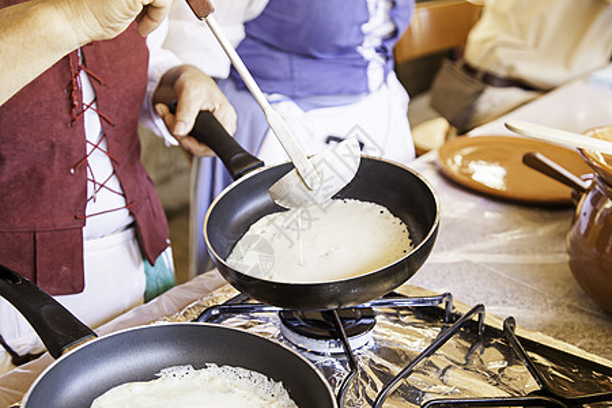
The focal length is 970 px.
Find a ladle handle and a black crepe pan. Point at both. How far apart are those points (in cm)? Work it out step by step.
Ladle handle: pixel (268, 110), depth ≈ 95.4 cm
Black crepe pan: pixel (260, 204), depth ≈ 109.8 cm
Offset in the image plane ≈ 9.3 cm
Depth offset = 109.8 - 95.4 = 14.4 cm
Distance = √(offset in the image plane² + depth offset²) = √(9.3² + 14.4²) = 17.1 cm
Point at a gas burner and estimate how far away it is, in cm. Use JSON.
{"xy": [325, 329], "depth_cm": 95.1}
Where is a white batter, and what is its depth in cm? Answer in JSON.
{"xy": [321, 242], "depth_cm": 102.9}
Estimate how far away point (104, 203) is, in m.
1.139
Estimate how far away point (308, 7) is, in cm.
151.5
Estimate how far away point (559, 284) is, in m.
1.112
